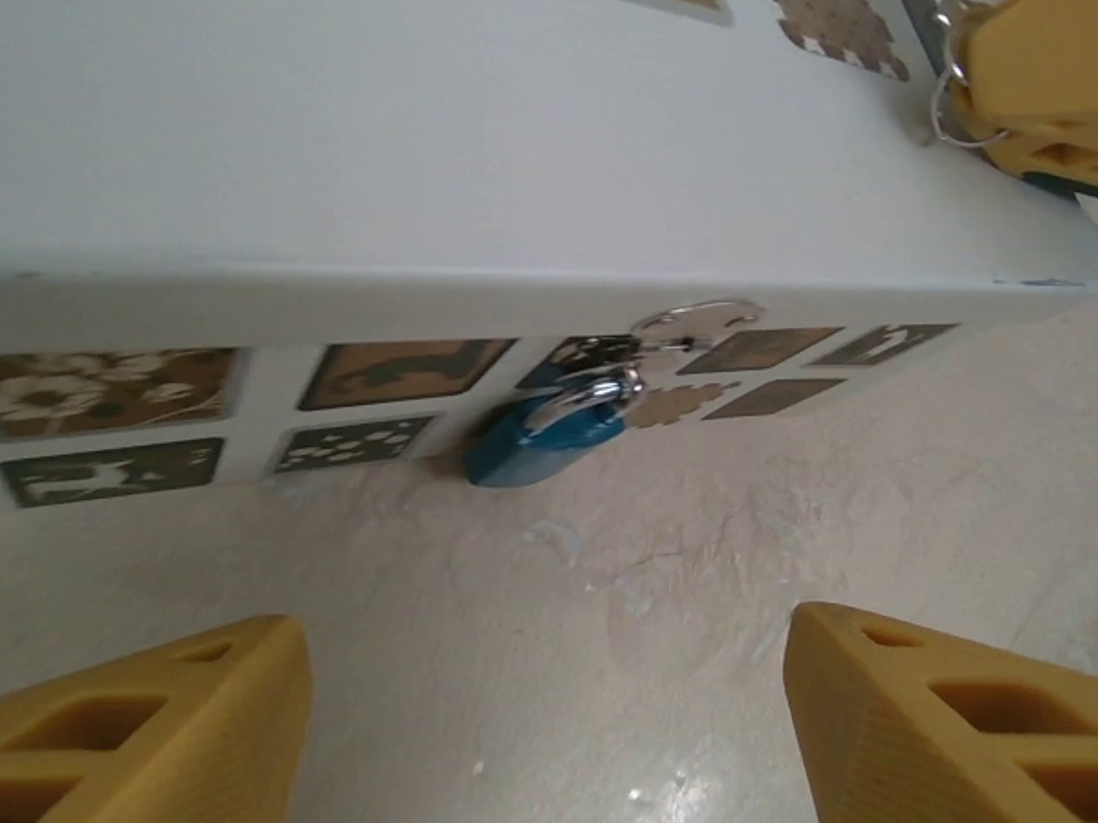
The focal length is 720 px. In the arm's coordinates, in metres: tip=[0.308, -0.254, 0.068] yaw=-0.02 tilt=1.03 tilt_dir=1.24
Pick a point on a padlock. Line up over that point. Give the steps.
Padlock: at (534, 444)
Where the gripper would land: (413, 678)
Gap right in the picture ≈ 0.009 m
Gap up in the picture ≈ 0.037 m
Picture right, in the arm's axes = (cos(yaw), sin(yaw)) = (cos(-0.02), sin(-0.02)) = (1.000, -0.020)
Picture up, in the arm's axes = (-sin(yaw), cos(yaw)) = (0.020, 1.000)
Move = gap right × picture right + gap up × picture up = 0.009 × (1.000, -0.020) + 0.037 × (0.020, 1.000) = (0.010, 0.037) m
Target = tip + move = (0.308, -0.254) + (0.010, 0.037) = (0.318, -0.217) m
Distance to move = √(0.010² + 0.037²) = 0.038 m
Lined up before the move (within 0.02 m)? 0.038 ≥ 0.02, so no
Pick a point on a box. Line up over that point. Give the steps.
Box: at (417, 109)
Where the gripper would land: (413, 678)
Gap right in the picture ≈ -0.032 m
Gap up in the picture ≈ 0.052 m
Picture right, in the arm's axes = (cos(yaw), sin(yaw)) = (cos(-0.02), sin(-0.02)) = (1.000, -0.020)
Picture up, in the arm's axes = (-sin(yaw), cos(yaw)) = (0.020, 1.000)
Move = gap right × picture right + gap up × picture up = -0.032 × (1.000, -0.020) + 0.052 × (0.020, 1.000) = (-0.031, 0.053) m
Target = tip + move = (0.308, -0.254) + (-0.031, 0.053) = (0.277, -0.201) m
Distance to move = √((-0.031)² + 0.053²) = 0.061 m
Lined up before the move (within 0.02 m)? 0.061 ≥ 0.02, so no
